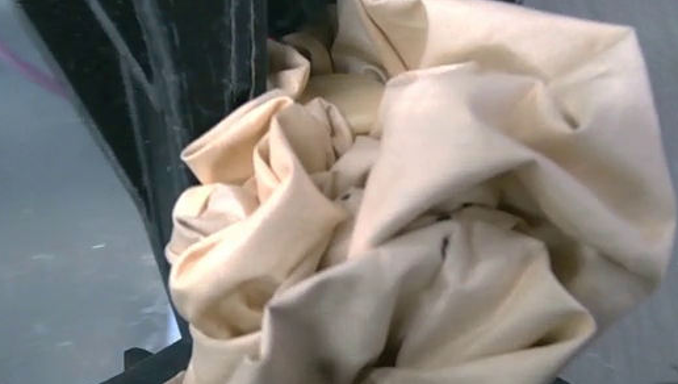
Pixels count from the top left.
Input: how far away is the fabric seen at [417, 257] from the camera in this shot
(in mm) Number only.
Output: 60
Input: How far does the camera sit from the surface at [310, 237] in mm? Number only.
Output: 65
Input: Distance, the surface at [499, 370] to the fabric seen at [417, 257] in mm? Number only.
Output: 15
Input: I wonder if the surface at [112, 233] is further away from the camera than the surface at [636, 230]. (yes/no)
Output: Yes.
